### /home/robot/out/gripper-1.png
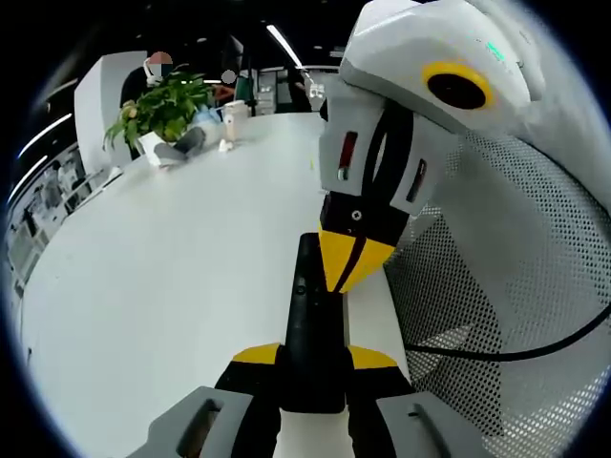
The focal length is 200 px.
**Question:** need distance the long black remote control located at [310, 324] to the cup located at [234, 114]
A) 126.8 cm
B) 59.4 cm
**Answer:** B

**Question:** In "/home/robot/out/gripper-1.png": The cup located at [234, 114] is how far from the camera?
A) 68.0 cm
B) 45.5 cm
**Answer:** B

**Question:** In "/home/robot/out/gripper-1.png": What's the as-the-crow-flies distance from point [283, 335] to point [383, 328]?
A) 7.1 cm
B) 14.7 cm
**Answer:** A

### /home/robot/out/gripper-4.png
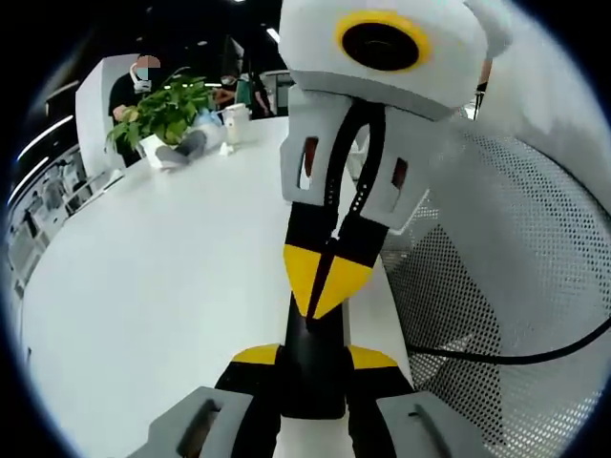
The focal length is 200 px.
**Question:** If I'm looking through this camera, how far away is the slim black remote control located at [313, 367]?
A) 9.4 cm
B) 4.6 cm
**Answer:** A

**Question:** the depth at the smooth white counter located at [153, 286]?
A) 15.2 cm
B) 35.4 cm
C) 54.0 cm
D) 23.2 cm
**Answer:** A

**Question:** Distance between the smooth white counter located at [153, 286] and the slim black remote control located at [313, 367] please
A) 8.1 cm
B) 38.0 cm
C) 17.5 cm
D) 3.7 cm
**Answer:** C

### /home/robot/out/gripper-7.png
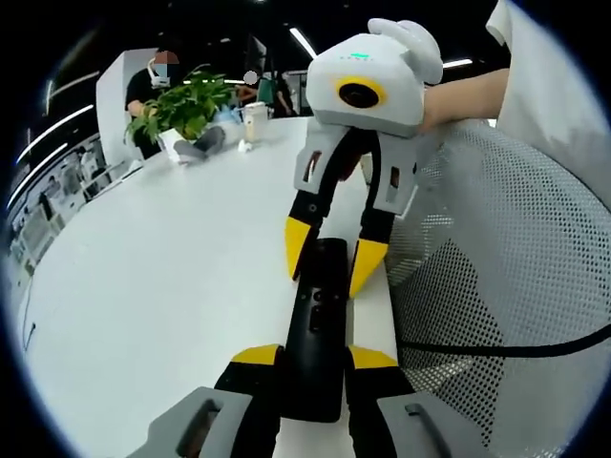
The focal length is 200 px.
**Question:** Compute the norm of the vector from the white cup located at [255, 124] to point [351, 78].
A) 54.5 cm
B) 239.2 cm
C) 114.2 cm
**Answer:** A

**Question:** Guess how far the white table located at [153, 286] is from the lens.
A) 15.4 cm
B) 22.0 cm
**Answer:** A

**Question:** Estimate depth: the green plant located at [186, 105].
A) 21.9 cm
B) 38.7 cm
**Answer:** B

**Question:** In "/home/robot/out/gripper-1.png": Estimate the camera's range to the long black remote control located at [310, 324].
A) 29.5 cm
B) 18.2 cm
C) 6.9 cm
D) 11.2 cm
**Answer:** D

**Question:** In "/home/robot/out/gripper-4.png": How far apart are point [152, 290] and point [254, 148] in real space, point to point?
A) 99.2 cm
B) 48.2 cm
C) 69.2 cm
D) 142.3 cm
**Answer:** B

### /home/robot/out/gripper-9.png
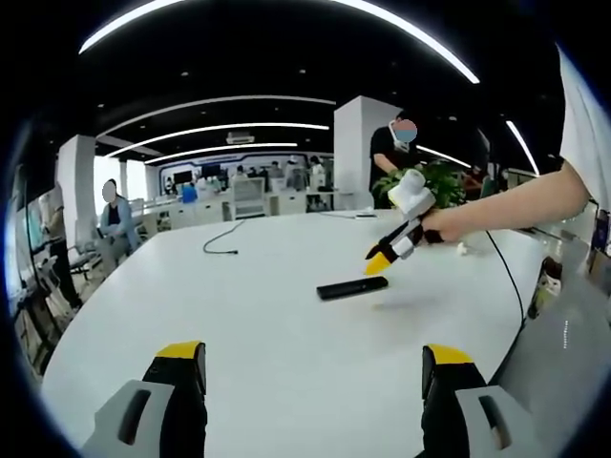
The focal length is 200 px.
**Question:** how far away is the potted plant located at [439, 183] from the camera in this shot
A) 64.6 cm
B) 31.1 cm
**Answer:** A

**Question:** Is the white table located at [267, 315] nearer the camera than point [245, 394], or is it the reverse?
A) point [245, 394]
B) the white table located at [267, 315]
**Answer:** A

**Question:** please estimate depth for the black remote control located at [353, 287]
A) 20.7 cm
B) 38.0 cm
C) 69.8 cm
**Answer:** B

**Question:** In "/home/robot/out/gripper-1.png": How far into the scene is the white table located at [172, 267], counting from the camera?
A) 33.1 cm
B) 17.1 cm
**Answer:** B

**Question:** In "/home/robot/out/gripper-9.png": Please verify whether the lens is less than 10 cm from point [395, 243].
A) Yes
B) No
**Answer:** B

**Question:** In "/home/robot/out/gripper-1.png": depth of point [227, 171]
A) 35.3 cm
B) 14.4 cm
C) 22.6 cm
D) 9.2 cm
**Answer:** A

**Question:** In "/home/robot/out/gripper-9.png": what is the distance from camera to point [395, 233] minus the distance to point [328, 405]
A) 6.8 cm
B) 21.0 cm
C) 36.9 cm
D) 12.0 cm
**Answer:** B

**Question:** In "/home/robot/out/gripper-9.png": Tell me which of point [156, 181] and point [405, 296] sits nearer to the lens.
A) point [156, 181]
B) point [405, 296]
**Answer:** B

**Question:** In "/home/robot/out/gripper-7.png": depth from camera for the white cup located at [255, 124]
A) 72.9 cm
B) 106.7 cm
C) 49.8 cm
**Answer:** C

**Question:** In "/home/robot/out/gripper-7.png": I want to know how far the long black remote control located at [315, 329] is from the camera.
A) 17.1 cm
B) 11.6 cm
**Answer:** B

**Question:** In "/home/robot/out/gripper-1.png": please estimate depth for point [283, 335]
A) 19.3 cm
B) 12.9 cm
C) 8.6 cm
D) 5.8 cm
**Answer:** B

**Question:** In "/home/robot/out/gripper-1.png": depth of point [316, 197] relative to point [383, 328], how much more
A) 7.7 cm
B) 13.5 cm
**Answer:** B

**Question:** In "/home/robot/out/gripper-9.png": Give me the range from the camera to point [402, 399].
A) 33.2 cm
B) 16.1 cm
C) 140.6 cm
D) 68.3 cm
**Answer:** B

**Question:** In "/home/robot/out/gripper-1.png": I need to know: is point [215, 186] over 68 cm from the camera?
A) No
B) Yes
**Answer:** A

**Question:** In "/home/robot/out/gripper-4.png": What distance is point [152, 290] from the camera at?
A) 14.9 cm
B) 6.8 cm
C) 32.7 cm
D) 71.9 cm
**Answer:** A

